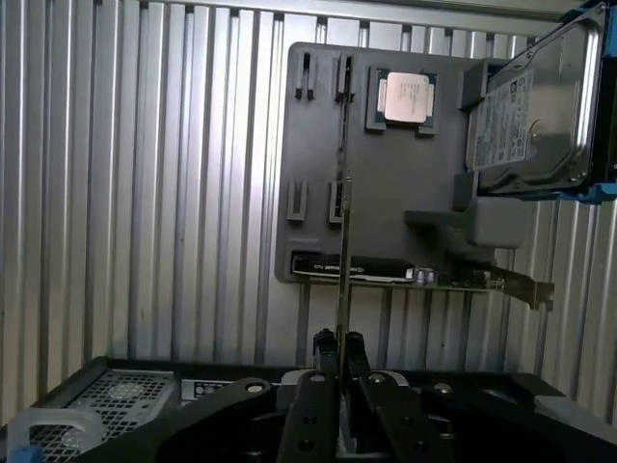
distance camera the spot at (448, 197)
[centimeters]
That's 34.9 centimeters.
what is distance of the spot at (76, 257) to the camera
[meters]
Close to 0.342 meters.
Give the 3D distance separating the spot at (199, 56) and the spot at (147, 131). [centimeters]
Close to 8.2 centimeters.
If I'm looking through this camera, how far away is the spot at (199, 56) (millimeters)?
Roughly 340 millimeters.
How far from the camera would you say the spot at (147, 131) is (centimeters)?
Around 33.9 centimeters.
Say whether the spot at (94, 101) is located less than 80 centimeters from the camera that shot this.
Yes.
